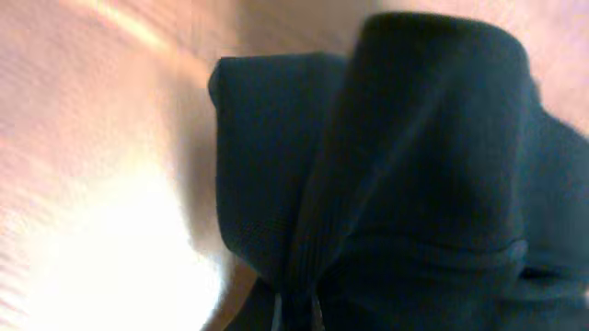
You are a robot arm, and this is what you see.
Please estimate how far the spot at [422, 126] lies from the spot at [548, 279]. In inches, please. 5.0 in
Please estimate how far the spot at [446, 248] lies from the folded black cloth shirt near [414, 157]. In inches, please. 2.0 in
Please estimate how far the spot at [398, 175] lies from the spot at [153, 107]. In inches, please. 4.9 in
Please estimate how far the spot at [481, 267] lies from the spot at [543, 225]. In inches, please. 2.1 in
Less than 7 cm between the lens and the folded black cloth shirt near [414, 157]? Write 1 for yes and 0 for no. 0
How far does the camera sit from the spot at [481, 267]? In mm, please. 160 mm
